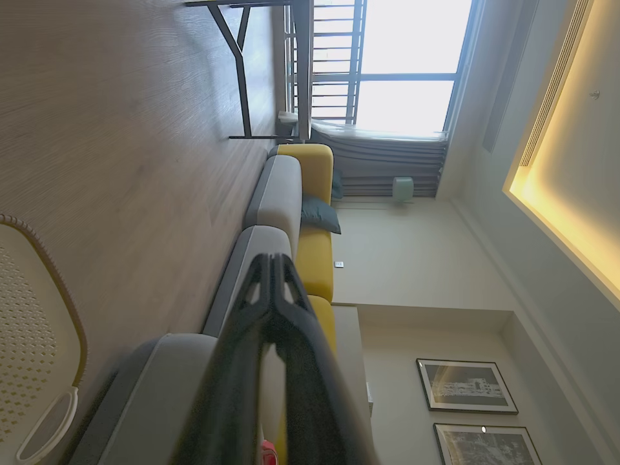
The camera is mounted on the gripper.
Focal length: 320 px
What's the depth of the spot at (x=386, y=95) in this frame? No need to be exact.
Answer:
3.6 meters
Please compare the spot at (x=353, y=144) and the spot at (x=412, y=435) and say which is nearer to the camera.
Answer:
the spot at (x=412, y=435)
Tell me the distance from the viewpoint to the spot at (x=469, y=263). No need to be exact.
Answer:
3.0 meters
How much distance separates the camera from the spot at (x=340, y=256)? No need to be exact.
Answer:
3.1 meters
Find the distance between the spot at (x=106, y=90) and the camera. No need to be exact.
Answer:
0.7 meters
